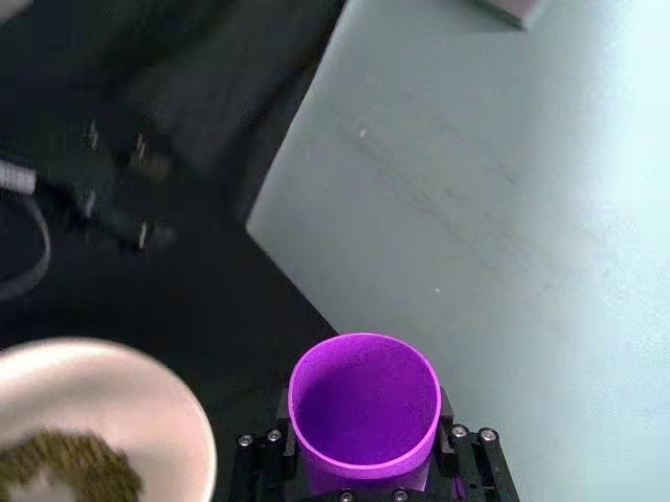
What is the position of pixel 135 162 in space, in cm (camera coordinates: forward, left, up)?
(36.5, 17.7, 7.9)

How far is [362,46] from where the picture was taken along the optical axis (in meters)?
0.835

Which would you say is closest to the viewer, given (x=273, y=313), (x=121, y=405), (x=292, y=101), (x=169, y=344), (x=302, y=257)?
(x=121, y=405)

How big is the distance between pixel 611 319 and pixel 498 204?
248mm

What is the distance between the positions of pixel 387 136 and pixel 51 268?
618 mm

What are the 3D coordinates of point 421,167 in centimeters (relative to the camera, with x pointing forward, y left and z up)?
(77.9, -16.5, 15.8)

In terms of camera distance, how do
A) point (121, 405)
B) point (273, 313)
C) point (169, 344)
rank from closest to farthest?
point (121, 405), point (169, 344), point (273, 313)

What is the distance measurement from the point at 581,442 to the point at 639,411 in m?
0.101

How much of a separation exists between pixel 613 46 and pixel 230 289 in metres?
0.660

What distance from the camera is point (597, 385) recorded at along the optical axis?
64.4 centimetres

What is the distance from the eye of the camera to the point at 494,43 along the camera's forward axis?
702mm

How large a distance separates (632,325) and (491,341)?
21.0 centimetres

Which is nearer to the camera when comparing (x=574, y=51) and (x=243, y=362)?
(x=243, y=362)

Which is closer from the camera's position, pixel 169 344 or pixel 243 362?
pixel 169 344

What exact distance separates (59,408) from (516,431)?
0.707 meters

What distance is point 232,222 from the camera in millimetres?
621

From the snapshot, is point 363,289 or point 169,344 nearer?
point 169,344

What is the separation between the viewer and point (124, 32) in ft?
2.218

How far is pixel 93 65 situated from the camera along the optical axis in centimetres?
68.4

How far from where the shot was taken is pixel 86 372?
9.80 inches

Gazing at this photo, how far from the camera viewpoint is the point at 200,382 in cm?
36.9

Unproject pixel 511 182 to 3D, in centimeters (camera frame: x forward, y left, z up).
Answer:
(69.6, -30.0, 11.7)

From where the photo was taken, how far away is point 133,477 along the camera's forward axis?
10.08 inches
